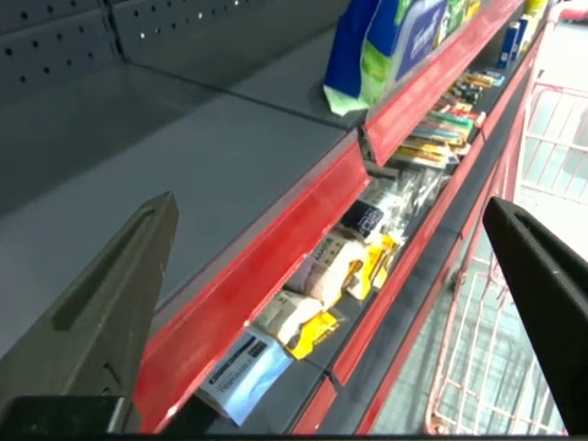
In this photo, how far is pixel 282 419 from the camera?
57.6 cm

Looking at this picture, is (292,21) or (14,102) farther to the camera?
(292,21)

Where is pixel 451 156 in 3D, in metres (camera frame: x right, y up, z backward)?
(0.401, 0.163, -1.014)

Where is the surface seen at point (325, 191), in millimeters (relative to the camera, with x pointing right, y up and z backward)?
(25, 22, -309)

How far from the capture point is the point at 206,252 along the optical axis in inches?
9.50

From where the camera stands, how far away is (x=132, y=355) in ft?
0.312

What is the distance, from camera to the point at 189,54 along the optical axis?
48.3 centimetres

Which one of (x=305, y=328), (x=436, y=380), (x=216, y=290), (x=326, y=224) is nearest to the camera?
(x=216, y=290)

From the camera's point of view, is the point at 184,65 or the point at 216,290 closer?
the point at 216,290

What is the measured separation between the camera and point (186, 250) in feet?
0.801

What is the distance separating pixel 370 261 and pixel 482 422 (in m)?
0.662

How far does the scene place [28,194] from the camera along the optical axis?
0.967 feet

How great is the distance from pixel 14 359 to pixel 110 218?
0.213 m

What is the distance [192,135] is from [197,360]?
0.195 meters

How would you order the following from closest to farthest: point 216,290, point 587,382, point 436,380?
point 587,382 → point 216,290 → point 436,380

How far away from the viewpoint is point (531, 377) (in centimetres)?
112.5

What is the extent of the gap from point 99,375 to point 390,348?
3.512 feet

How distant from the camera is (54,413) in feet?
0.205

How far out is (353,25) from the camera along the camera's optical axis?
31.8 centimetres

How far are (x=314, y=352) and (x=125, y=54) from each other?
0.500 meters

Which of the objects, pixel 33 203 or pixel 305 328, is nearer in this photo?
pixel 33 203

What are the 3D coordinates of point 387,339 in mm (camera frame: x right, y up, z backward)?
(254, -322, -1072)

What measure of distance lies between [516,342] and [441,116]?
0.718 meters
